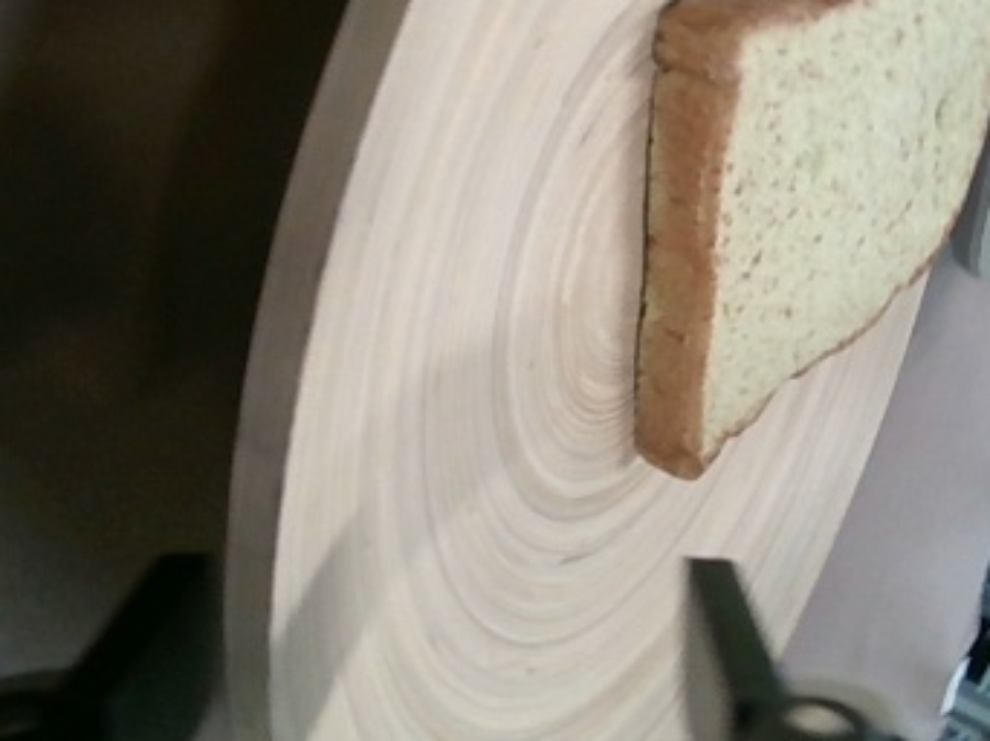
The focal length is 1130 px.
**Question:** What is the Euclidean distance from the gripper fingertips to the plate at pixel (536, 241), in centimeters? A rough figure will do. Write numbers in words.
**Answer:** Eight centimetres

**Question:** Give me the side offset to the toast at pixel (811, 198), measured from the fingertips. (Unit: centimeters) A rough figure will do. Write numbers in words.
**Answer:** Right: eight centimetres

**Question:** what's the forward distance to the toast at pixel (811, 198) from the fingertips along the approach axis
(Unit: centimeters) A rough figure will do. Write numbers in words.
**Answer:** Twelve centimetres

